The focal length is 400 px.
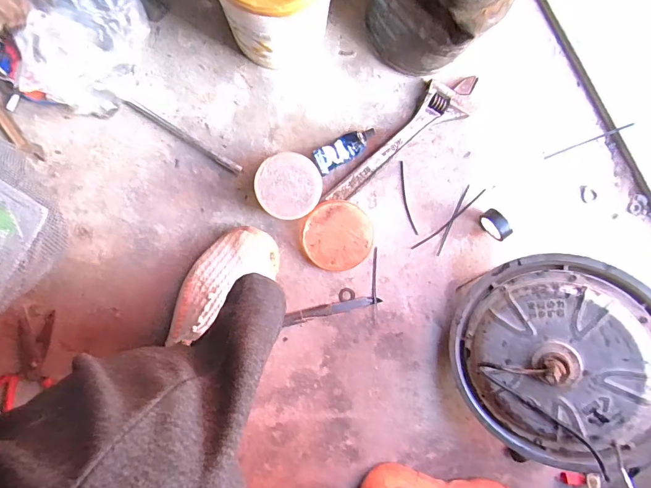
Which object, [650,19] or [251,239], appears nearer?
[251,239]

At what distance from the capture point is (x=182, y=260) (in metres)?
0.566

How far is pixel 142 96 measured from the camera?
0.522m

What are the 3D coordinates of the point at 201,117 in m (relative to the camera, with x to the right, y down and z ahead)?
(-0.167, -0.171, 0.542)

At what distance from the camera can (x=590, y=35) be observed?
139.2cm

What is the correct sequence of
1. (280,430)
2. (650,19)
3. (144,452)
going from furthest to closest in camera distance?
(650,19) → (280,430) → (144,452)

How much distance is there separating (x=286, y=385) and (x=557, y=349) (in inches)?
14.38

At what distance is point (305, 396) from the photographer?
605 millimetres

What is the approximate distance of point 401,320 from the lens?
603 millimetres

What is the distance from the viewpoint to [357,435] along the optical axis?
2.040ft

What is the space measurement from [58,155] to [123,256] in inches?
6.03

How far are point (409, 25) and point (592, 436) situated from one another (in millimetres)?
519

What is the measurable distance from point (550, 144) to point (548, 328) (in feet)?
0.888

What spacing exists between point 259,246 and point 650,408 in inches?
19.38

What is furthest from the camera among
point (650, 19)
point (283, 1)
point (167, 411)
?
point (650, 19)

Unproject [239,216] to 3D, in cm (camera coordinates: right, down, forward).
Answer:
(-12.0, -3.9, 56.3)

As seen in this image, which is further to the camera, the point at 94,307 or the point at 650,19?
the point at 650,19

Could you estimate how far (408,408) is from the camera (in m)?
0.626

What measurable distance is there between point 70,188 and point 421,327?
531 mm

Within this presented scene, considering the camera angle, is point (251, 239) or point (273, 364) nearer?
point (251, 239)

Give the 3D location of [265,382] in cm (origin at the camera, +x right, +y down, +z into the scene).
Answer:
(-9.0, 20.6, 59.8)

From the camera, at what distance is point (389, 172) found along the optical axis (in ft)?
1.858

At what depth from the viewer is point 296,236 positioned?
56.8 centimetres
